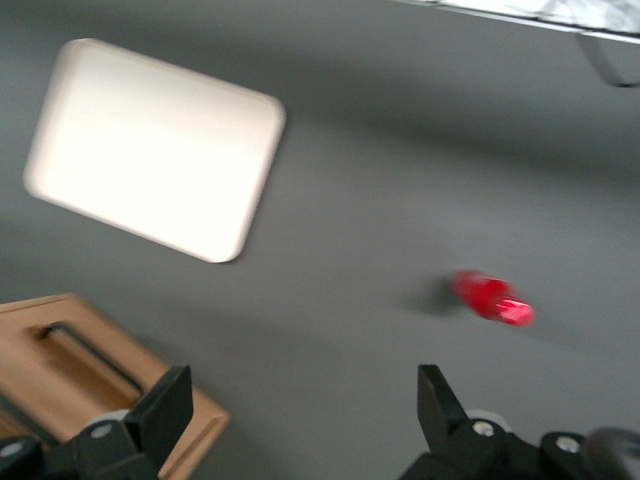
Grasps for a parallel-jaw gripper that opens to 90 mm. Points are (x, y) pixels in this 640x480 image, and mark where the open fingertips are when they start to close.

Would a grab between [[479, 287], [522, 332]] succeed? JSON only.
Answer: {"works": true}

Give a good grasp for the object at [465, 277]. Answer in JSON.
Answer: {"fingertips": [[487, 325], [511, 284]]}

